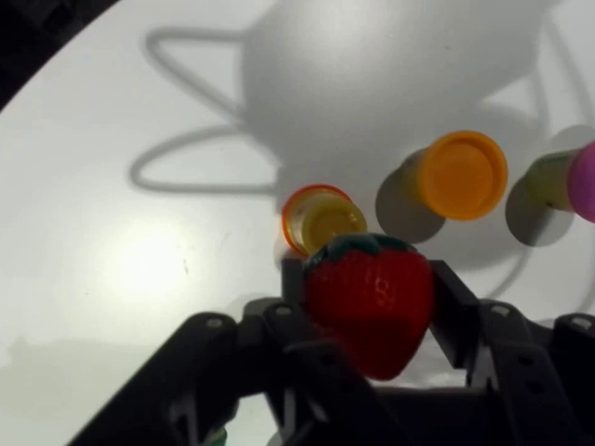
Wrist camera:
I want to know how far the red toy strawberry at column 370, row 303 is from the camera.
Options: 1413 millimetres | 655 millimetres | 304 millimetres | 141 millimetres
141 millimetres
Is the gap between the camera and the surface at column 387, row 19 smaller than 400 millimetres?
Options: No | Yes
Yes
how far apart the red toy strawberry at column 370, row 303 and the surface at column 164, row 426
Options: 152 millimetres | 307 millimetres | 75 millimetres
75 millimetres
